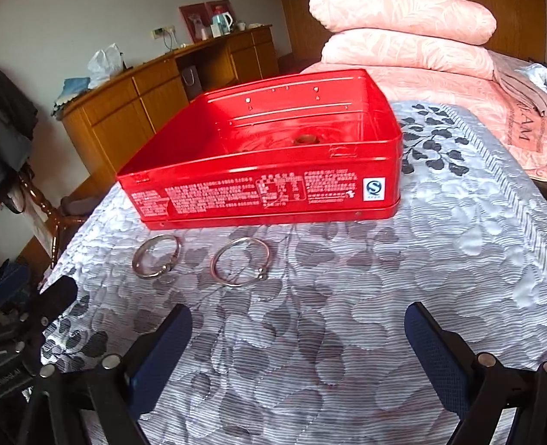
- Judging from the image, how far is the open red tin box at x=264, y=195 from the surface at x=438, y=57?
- 868 mm.
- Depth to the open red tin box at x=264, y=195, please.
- 199 mm.
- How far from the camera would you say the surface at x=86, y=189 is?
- 1593 mm.
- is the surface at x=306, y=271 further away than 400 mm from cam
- No.
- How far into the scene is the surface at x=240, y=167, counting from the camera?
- 184 mm.
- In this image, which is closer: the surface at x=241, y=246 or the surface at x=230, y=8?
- The surface at x=241, y=246.
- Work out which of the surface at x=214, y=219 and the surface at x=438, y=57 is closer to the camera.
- The surface at x=214, y=219.
